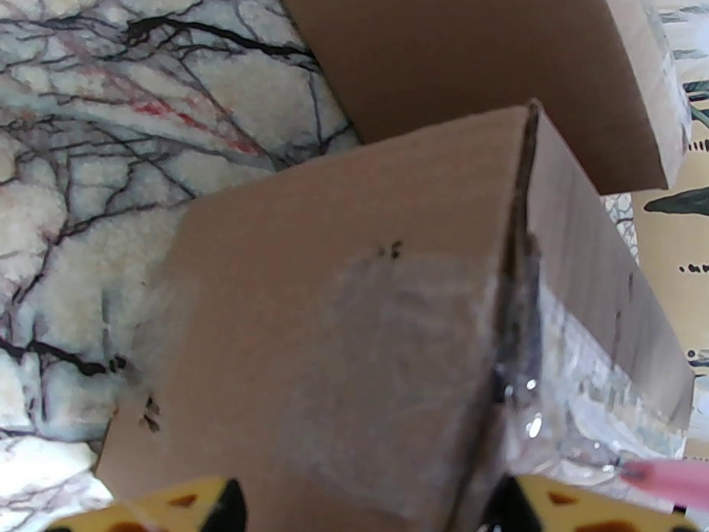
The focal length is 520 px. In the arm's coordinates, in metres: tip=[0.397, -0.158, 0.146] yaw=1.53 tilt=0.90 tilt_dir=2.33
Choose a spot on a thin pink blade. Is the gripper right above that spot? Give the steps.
Thin pink blade: at (701, 480)
Going straight down, the gripper lands at: (344, 483)
Gap right in the picture ≈ 0.042 m
Gap up in the picture ≈ -0.003 m
Picture right, in the arm's axes = (cos(yaw), sin(yaw)) = (cos(1.53), sin(1.53)) = (0.041, 0.999)
Picture up, in the arm's axes = (-sin(yaw), cos(yaw)) = (-0.999, 0.041)
Move = gap right · picture right + gap up · picture up = 0.042 · (0.041, 0.999) + (-0.003) · (-0.999, 0.041) = (0.005, 0.042) m
Goal = tip + move = (0.397, -0.158) + (0.005, 0.042) = (0.402, -0.116) m
Distance to move = √(0.005² + 0.042²) = 0.042 m
Lined up (within 0.02 m)? 0.042 ≥ 0.02, so no
